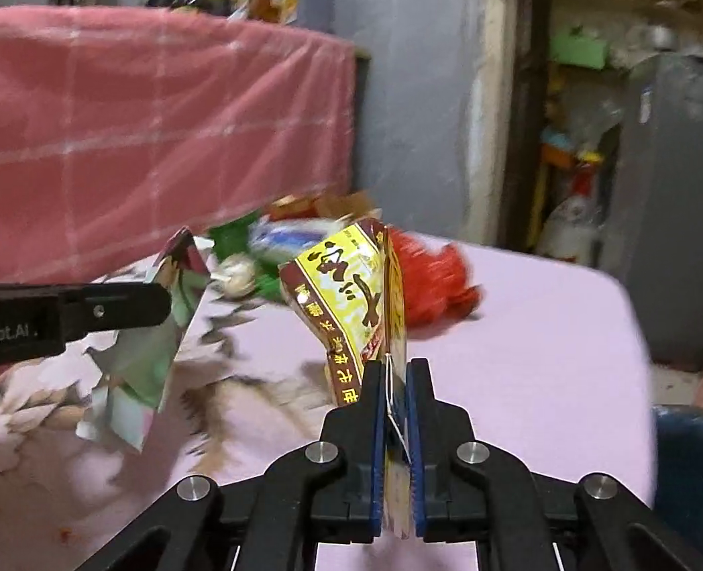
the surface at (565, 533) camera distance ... 6.0 centimeters
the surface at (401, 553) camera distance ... 13.9 centimeters
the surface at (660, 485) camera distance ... 32.4 centimeters
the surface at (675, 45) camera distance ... 115.5 centimeters
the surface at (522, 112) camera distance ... 124.9 centimeters
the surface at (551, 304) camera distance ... 31.5 centimeters
